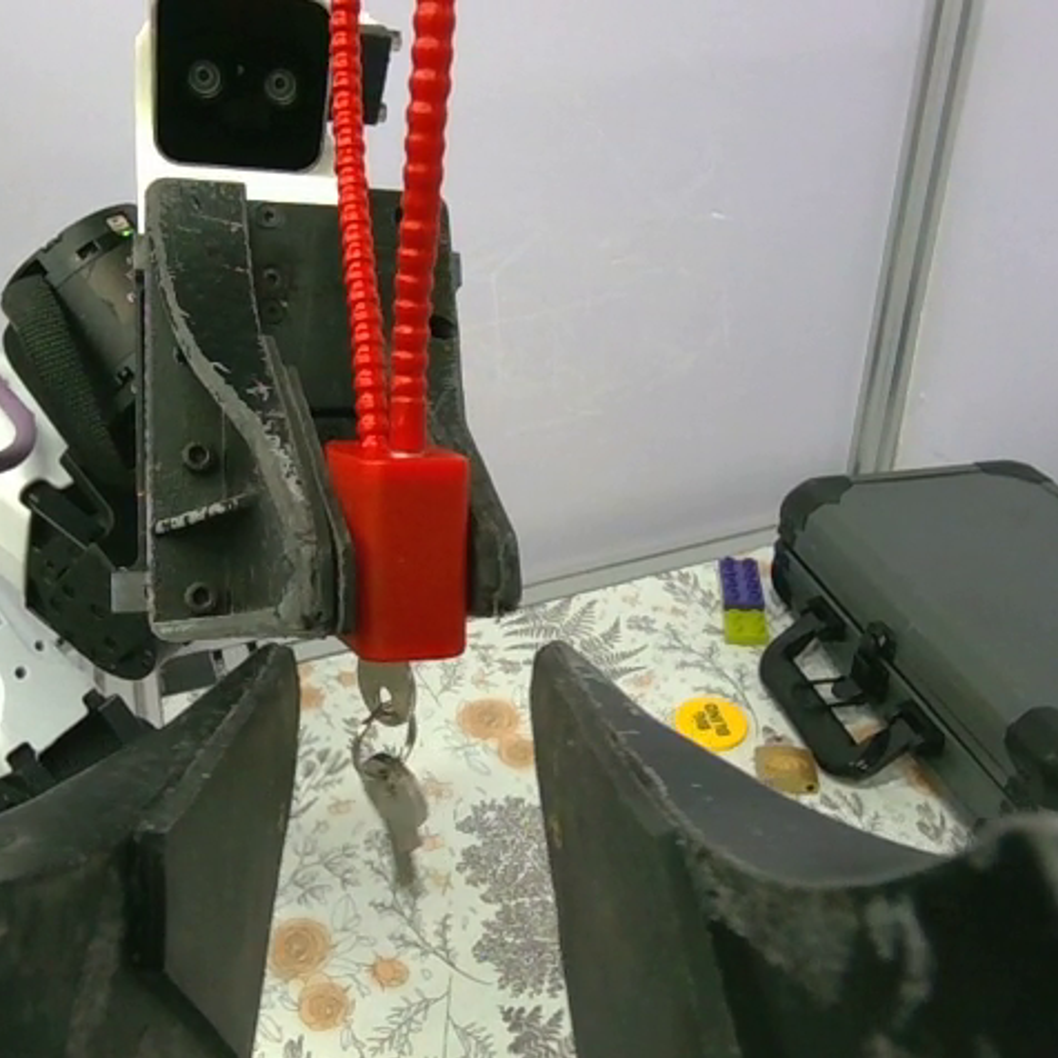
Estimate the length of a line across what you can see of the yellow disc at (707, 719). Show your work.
True size ≈ 5.0 cm
Edge pixels: (680, 705), (745, 738)
Size in pixels = √((745 - 680)² + (738 - 705)²) = 73 px
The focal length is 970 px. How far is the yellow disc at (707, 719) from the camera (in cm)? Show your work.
Distance from the camera = focal length · true size / size in pixels = 970 · 5.0 / 73 = 66.4 cm
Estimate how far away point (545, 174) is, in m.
0.752
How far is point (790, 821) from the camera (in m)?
0.080
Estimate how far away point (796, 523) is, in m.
0.735
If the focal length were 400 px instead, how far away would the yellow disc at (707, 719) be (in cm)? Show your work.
Distance from the camera = focal length · true size / size in pixels = 400 · 5.0 / 73 = 27.4 cm
